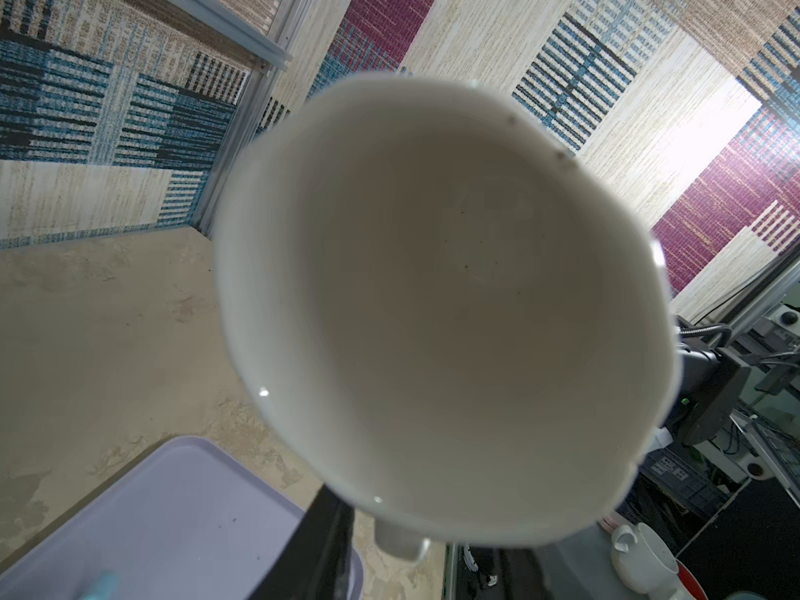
[request] Along the approach axis only, how far from the fingertips to the lilac tray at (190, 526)? (in millimetres)
[reply] 144mm
[request] Which way should you move, and how far in each direction, so you point directly at the lilac tray? (in millimetres)
[reply] left 241mm, then down 264mm
